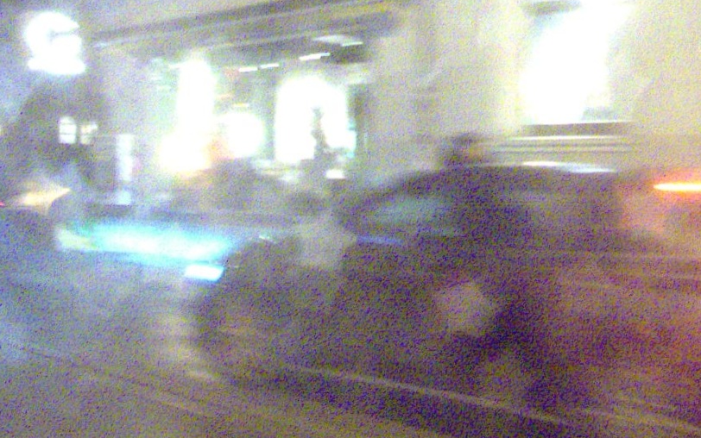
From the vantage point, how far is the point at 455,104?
9.08m

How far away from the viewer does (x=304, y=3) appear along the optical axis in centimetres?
1050

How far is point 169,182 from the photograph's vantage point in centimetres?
1308

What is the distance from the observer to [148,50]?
12.6 m

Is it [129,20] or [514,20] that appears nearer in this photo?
[514,20]

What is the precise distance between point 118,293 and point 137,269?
1451mm

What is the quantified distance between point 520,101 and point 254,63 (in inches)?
383

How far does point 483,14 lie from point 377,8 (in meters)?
1.25

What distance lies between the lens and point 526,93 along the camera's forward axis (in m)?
8.76

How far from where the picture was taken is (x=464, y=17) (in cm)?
894

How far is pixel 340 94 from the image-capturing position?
19.0 metres

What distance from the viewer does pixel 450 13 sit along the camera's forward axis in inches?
357

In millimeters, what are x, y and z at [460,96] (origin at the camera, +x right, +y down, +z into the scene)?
(1165, -1257, 9038)

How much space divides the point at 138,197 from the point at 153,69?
187cm

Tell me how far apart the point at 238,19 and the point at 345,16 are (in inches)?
77.3

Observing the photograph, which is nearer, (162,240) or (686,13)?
(686,13)

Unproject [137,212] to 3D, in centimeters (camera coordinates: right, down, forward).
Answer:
(-315, -10, 1287)

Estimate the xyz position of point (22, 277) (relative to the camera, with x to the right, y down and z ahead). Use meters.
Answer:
(-4.20, 0.72, 11.18)

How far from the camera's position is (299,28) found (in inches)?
418

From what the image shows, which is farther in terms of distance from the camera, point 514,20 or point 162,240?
point 162,240

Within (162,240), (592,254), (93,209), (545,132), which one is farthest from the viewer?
(93,209)

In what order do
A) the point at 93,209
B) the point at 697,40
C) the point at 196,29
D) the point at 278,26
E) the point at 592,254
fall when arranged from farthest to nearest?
the point at 93,209 → the point at 196,29 → the point at 278,26 → the point at 697,40 → the point at 592,254

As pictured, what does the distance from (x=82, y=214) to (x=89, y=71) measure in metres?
2.23
